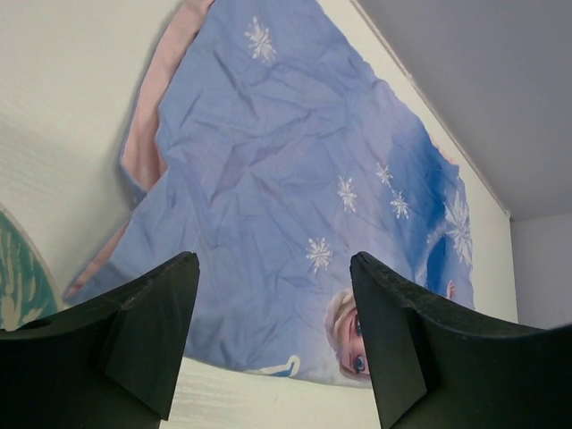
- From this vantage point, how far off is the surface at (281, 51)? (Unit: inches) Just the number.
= 13.5
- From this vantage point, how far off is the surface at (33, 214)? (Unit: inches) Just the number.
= 6.9
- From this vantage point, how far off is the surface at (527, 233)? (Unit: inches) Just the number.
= 34.8
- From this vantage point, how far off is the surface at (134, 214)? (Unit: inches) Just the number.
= 7.5
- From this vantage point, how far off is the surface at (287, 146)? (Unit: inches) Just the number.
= 12.6
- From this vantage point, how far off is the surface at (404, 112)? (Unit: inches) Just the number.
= 20.5
